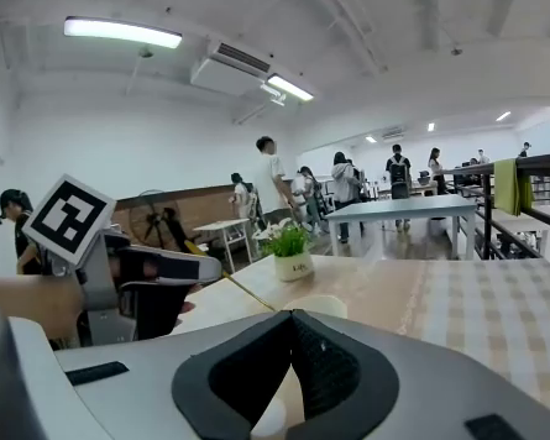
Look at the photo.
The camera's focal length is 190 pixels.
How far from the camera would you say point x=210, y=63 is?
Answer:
67.6 inches
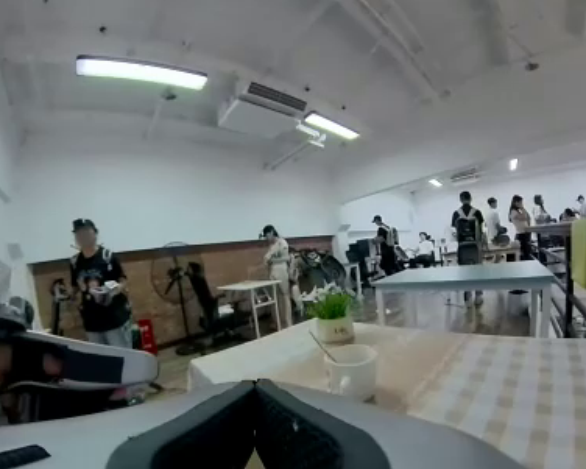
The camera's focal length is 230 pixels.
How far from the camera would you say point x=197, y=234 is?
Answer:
117.4 inches
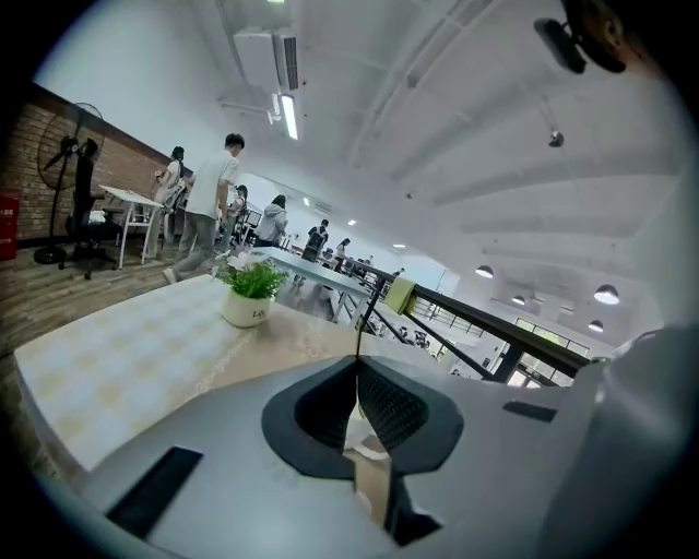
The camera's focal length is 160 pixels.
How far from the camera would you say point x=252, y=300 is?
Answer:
13.4 inches
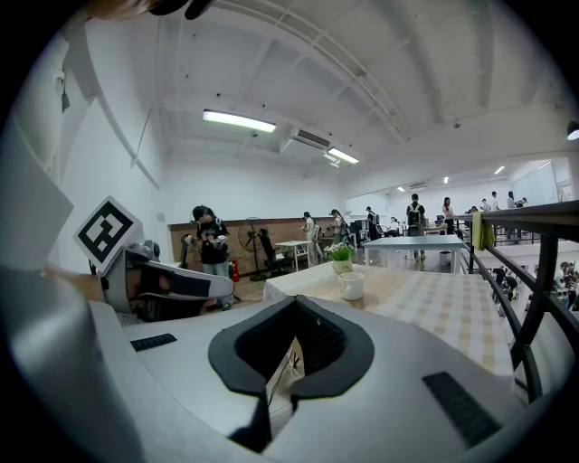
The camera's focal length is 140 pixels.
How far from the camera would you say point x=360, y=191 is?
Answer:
161.2 inches
